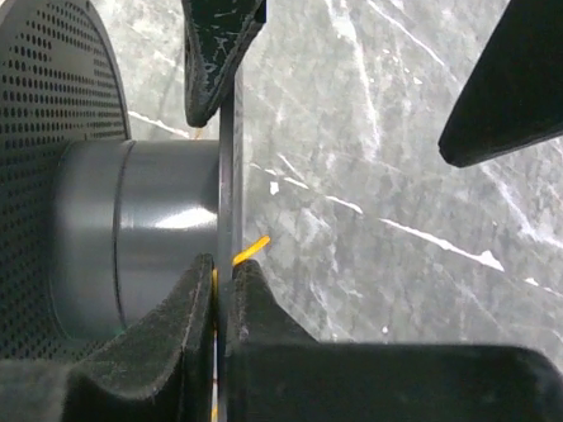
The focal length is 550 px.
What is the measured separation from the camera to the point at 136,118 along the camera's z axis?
343 millimetres

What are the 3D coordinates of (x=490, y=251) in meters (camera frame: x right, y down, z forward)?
(0.147, 0.029, 0.400)

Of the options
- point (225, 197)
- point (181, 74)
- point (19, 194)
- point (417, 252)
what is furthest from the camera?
point (417, 252)

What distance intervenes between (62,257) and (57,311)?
19 millimetres

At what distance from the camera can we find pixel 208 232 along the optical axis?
7.12 inches

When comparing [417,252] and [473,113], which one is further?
[417,252]

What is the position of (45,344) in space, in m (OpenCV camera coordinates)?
(-0.076, 0.043, 0.173)

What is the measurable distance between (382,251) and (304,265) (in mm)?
55

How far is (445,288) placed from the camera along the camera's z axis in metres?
0.390

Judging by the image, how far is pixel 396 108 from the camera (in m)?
0.387

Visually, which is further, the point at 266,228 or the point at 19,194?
the point at 266,228

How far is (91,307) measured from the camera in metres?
0.189

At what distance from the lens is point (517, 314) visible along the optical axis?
40.3 centimetres

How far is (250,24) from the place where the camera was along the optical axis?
0.099 metres

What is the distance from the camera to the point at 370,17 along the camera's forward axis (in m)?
0.386

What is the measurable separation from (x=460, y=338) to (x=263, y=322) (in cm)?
33.0

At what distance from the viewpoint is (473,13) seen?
406 millimetres

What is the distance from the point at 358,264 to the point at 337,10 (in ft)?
0.572

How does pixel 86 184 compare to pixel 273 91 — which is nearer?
pixel 86 184

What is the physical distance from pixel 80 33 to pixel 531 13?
0.157 metres

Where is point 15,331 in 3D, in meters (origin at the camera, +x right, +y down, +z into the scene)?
(-0.077, 0.035, 0.155)

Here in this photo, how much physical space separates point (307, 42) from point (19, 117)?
248 millimetres

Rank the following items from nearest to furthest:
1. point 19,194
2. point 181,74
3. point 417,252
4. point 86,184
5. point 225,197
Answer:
point 225,197 < point 19,194 < point 86,184 < point 181,74 < point 417,252
